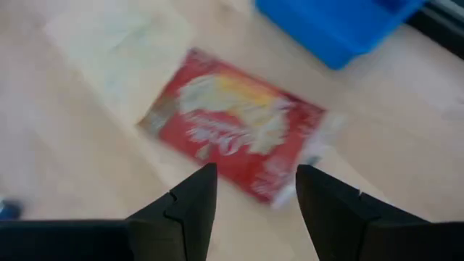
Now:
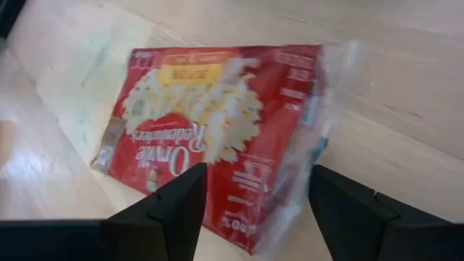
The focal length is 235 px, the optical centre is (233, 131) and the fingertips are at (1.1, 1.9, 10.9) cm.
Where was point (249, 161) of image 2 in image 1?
[275, 157]
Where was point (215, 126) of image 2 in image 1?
[261, 133]
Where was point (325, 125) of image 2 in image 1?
[316, 148]
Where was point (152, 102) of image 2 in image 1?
[208, 98]
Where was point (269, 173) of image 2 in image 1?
[286, 166]
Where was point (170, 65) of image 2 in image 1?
[228, 80]
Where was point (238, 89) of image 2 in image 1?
[276, 116]
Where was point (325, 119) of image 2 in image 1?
[319, 144]
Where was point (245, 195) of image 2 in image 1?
[268, 175]
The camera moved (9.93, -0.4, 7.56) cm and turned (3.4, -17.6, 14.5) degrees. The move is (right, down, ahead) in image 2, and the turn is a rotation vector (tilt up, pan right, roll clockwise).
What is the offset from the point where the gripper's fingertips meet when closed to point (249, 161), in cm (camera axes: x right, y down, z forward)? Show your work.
In image 1: (275, 157)
Lens distortion: small
Corrected for the turn = (275, 157) rotated by (-3.4, 17.6, -14.5) degrees = (364, 152)
Disparity in x = 364 - 249 = 115 px
Pixels from centre = 364 - 233 = 131 px
Depth = (focal length × move right - pixels from centre × move ahead) / disparity = (235 × 9.93 - 131 × 7.56) / 115 = (2333.55 - 990.36) / 115 = 1343.19 / 115 = 11.7 cm
Right of the camera = (x - centre x) × depth / focal length = (249 - 233) × 11.7 / 235 = 0.8 cm
Down from the camera = (y - centre y) × depth / focal length = (161 - 131) × 11.7 / 235 = 1.5 cm
Offset = (right, down, depth) - fingertips = (0.8, 1.5, 11.7) - (1.1, 1.9, 10.9) = (-0.3, -0.4, 0.8) cm
Between the fingers? maybe
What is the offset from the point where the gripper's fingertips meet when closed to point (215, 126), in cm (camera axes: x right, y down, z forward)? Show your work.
In image 1: (261, 133)
Lens distortion: small
Corrected for the turn = (261, 133) rotated by (-3.4, 17.6, -14.5) degrees = (340, 130)
Disparity in x = 340 - 215 = 125 px
Pixels from centre = 340 - 233 = 107 px
Depth = (focal length × move right - pixels from centre × move ahead) / disparity = (235 × 9.93 - 107 × 7.56) / 125 = (2333.55 - 808.92) / 125 = 1524.63 / 125 = 12.2 cm
Right of the camera = (x - centre x) × depth / focal length = (215 - 233) × 12.2 / 235 = -0.9 cm
Down from the camera = (y - centre y) × depth / focal length = (126 - 131) × 12.2 / 235 = -0.3 cm
Offset = (right, down, depth) - fingertips = (-0.9, -0.3, 12.2) - (1.1, 1.9, 10.9) = (-2.0, -2.2, 1.3) cm
Between the fingers? no
